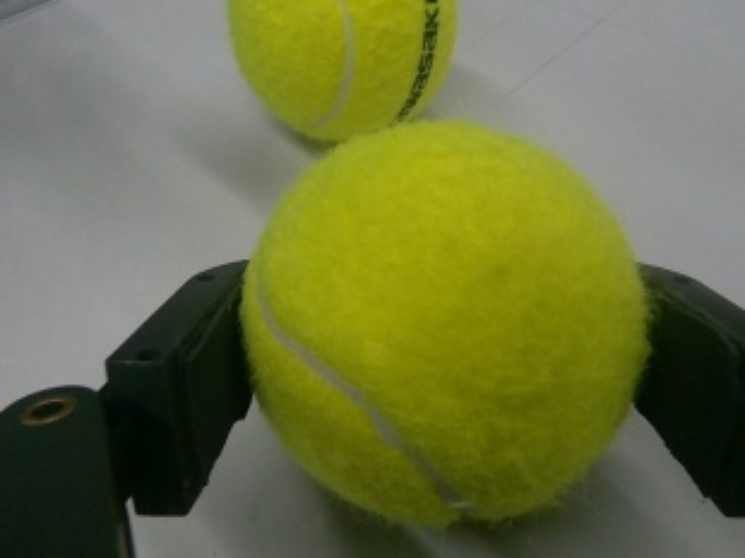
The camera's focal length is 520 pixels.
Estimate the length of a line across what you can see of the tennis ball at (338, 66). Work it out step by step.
Physical span ~ 5.9 cm
Endpoints: (239, 66), (448, 66)
Apparent span = 448 - 239 = 209 px
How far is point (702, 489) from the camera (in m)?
0.076
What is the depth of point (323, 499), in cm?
10.6
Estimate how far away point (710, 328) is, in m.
0.074
